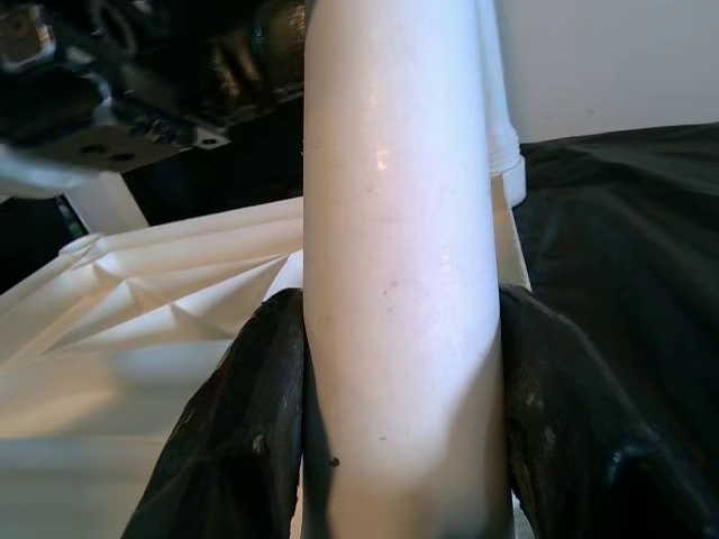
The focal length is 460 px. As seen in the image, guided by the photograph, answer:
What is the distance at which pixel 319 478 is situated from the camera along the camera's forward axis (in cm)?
7.2

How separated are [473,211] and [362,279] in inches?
0.87

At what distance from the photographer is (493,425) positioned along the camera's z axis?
2.80 inches

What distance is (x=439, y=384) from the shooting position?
0.225ft

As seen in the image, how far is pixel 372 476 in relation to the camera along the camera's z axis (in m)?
0.067

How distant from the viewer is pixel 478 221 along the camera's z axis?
7.7 cm

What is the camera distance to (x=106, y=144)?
0.329 ft

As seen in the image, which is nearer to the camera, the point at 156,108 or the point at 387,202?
the point at 387,202

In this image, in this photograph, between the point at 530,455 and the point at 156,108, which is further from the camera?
the point at 156,108

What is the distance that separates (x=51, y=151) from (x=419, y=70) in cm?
8.1

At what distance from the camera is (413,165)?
74 mm

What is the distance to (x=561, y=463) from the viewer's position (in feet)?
0.192

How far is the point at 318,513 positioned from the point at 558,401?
0.133 feet

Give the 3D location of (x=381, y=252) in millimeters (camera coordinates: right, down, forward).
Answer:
(3, -2, 73)

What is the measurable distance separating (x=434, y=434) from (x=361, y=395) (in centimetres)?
1.2

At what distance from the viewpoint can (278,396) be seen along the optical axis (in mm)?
64

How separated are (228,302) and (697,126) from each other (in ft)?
1.461

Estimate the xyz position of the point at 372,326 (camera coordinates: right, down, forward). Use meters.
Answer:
(0.002, 0.010, 0.071)

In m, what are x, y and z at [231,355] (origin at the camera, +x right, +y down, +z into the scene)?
(-0.020, 0.014, 0.070)

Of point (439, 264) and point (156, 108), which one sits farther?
point (156, 108)

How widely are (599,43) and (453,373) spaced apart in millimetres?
488
